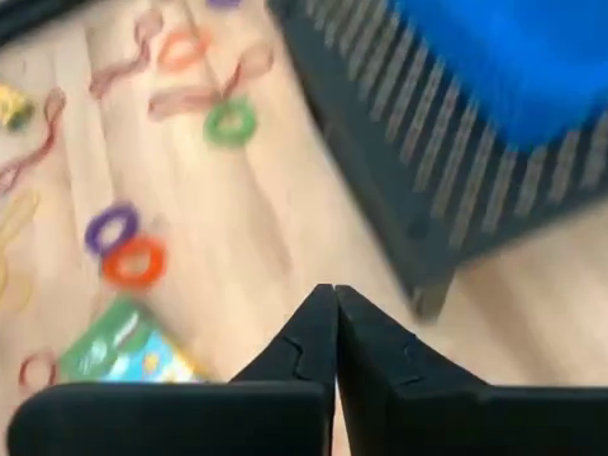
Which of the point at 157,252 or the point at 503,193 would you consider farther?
the point at 157,252

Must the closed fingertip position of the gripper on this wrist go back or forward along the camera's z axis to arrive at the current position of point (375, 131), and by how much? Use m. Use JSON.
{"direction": "forward", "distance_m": 0.102}

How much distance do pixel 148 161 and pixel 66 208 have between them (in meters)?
0.098

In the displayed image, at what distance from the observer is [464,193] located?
187mm

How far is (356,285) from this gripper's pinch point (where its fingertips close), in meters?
0.215

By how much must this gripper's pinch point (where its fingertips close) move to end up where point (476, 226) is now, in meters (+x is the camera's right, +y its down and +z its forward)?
(0.066, -0.020, 0.071)

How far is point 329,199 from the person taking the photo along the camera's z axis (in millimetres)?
355

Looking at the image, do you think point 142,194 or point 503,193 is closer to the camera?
point 503,193

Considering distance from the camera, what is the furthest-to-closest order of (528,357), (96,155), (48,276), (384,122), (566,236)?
1. (96,155)
2. (48,276)
3. (566,236)
4. (528,357)
5. (384,122)

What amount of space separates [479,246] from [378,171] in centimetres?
5.8

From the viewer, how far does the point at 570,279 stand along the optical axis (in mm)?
289

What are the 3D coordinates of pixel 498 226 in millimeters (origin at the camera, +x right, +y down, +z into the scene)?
(84, -1, 178)

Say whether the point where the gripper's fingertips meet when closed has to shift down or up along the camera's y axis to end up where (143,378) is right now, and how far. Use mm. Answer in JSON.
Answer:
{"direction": "down", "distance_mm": 92}

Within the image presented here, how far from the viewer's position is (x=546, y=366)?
0.889 feet

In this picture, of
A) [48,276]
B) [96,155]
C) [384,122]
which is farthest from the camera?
[96,155]

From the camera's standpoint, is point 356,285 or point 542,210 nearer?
point 542,210

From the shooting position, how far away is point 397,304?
30.8cm

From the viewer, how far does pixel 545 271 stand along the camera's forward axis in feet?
0.965

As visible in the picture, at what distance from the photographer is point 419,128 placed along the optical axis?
20.5 centimetres

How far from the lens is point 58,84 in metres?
0.497

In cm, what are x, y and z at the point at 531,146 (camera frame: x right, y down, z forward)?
(10.3, -3.7, 18.6)

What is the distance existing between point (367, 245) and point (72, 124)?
1.195 ft

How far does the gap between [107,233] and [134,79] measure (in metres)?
0.194

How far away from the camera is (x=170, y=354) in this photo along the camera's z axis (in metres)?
0.305

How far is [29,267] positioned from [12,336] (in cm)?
6.6

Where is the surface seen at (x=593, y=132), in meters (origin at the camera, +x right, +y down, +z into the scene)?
(0.131, -0.043, 0.185)

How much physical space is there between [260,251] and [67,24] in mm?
445
